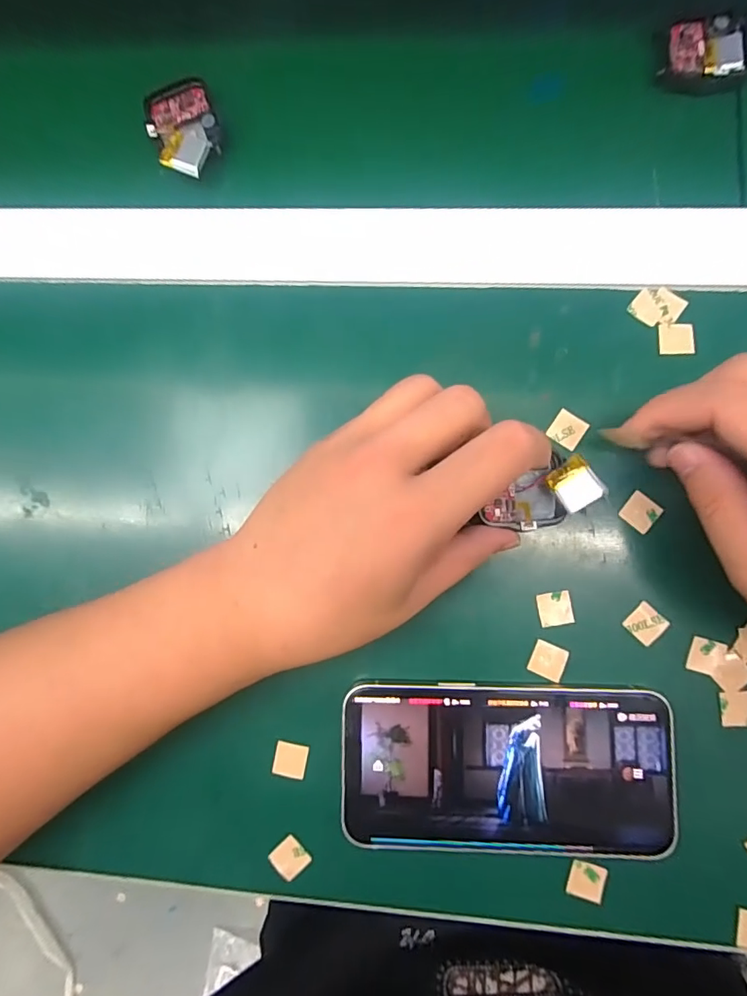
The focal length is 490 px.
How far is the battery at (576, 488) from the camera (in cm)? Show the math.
Opposite edges: (562, 463), (591, 504)
Actual span across the view ≈ 2.3 cm
Span in pixels = √((591 - 562)² + (504 - 463)²) = 50 px
Distance = focal length · actual span / span in pixels = 490 · 2.3 / 50 = 22.5 cm
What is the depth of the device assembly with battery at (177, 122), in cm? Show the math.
Opposite edges: (190, 78), (190, 178)
Actual span across the view ≈ 5.2 cm
Span in pixels = 178 - 78 = 100 px
Distance = focal length · actual span / span in pixels = 490 · 5.2 / 100 = 25.5 cm
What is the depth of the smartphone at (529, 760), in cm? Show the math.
Opposite edges: (343, 766), (674, 775)
Actual span across the view ≈ 15.0 cm
Span in pixels = √((674 - 343)² + (775 - 766)²) = 331 px
Distance = focal length · actual span / span in pixels = 490 · 15.0 / 331 = 22.2 cm
